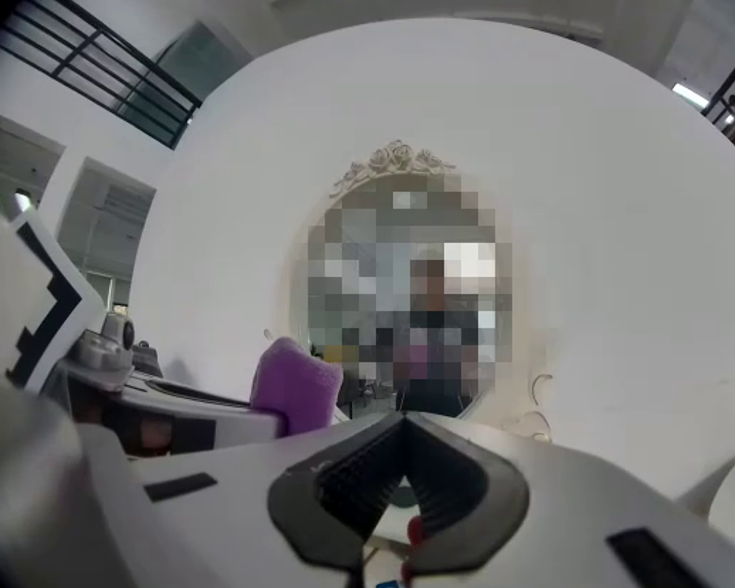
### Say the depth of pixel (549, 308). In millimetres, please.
Depth: 283 mm.

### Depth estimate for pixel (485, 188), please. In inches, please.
The camera is 14.4 in from pixel (485, 188).

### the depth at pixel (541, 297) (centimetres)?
29.1 cm from the camera.

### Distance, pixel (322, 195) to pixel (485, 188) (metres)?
About 0.372 m, straight-line.

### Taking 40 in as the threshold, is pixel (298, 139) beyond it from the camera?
No

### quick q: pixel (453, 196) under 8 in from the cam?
No

